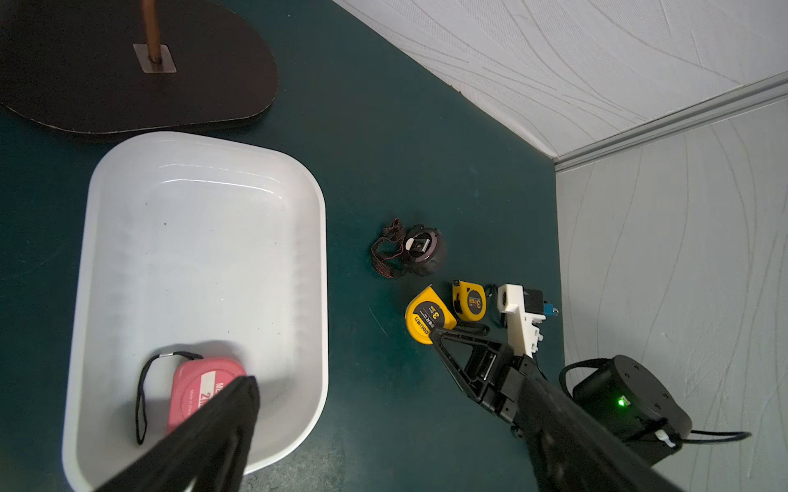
> In which direction and by how much should the end effector translate sideways to align with the yellow tape measure at (427,318)? (in m)
Approximately 0.045 meters right.
> sideways offset the pink tape measure at (191,388) vs gripper
(in m)
Looks like 0.165 meters left.
> Does the ray from the fingers go within 0.034 meters of the storage box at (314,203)? Answer yes or no.
no
> Is the black tape measure at (423,251) left or right of the gripper, and by how much? (in m)
0.043 meters right, approximately.
> How far is it, along the gripper's heading, from the fingertips to the pink tape measure at (191,388)? (in m)
About 0.090 meters along the axis.
